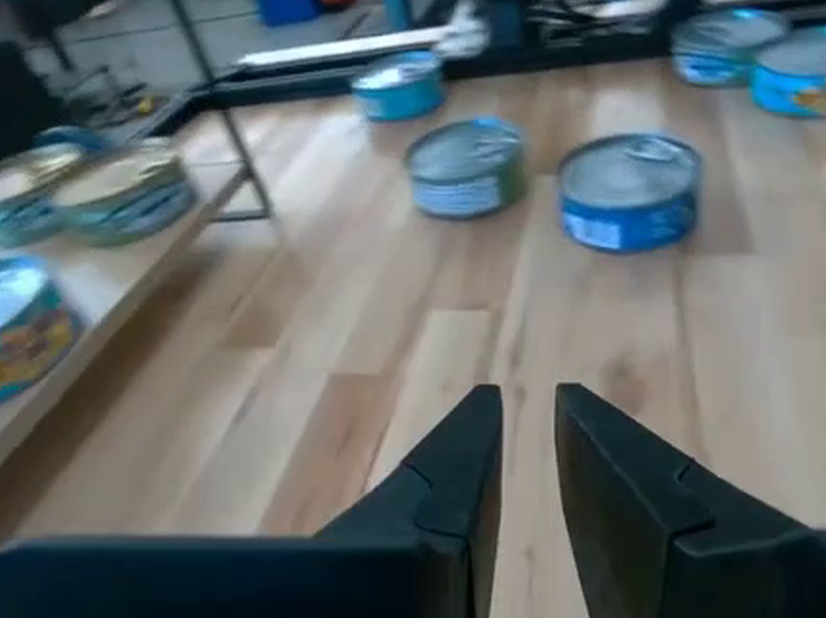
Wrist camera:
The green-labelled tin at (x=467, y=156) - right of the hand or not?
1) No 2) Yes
1
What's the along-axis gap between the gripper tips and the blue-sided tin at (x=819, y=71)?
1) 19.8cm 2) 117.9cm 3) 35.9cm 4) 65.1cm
3
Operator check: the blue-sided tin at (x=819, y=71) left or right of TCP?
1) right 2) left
1
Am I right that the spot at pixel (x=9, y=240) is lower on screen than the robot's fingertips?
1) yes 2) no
2
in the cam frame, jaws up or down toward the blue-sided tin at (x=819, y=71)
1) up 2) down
1
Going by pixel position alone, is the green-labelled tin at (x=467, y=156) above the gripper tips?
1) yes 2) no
1
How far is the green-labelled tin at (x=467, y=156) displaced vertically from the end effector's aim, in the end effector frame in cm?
0.9cm up.
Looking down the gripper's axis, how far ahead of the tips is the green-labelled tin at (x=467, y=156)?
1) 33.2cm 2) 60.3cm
1
